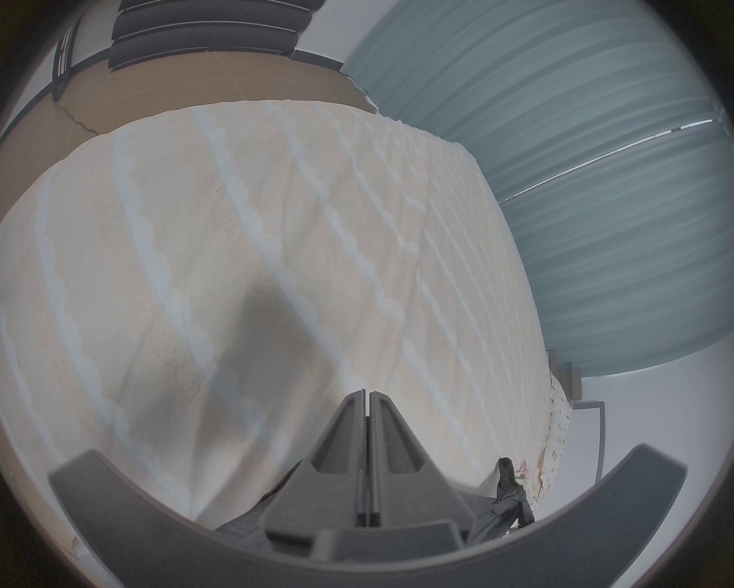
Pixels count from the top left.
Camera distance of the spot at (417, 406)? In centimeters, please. 19.2 cm.
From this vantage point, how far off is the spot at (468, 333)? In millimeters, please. 295 mm.
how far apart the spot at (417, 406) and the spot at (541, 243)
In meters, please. 1.448 m.
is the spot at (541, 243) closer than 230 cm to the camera Yes.
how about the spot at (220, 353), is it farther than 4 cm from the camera Yes.
